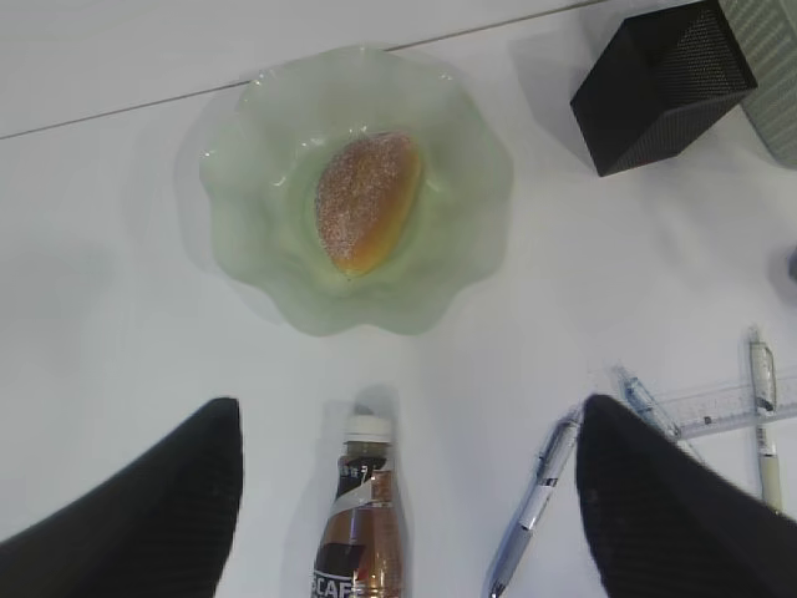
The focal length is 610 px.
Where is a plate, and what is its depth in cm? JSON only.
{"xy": [250, 187], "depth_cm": 45.4}
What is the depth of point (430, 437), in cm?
44.5
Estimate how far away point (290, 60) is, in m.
0.51
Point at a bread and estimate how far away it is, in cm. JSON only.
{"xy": [365, 216], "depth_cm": 41.5}
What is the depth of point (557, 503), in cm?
44.1
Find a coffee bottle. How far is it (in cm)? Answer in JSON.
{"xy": [360, 531], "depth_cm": 38.0}
